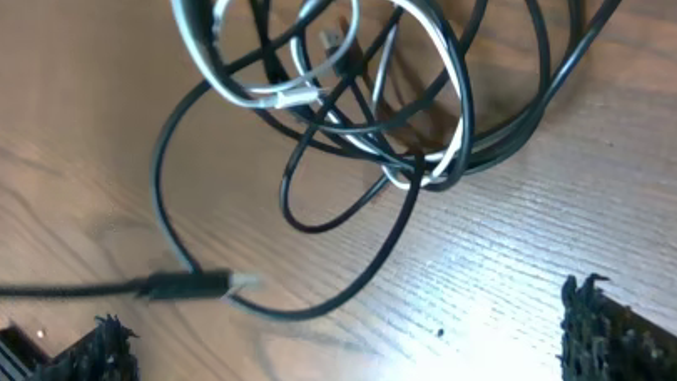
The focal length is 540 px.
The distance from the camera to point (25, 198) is 576 millimetres.
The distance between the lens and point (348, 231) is 340 millimetres.
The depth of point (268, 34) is 362 millimetres.
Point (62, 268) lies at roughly 543 millimetres from the camera.
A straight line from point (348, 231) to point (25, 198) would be 416 millimetres long.
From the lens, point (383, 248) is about 322 millimetres away.
